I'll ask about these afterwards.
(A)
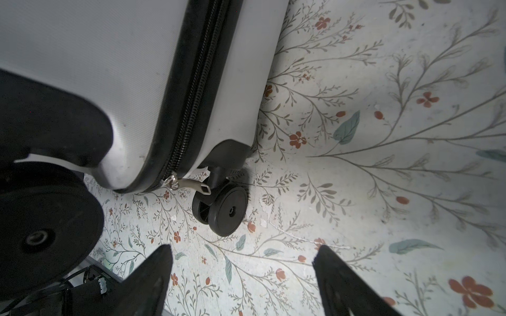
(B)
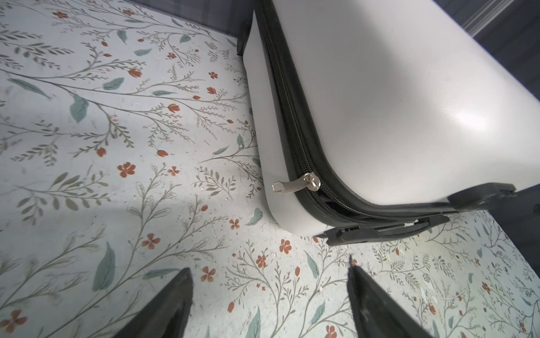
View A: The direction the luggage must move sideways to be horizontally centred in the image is right.
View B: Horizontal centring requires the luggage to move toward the left.
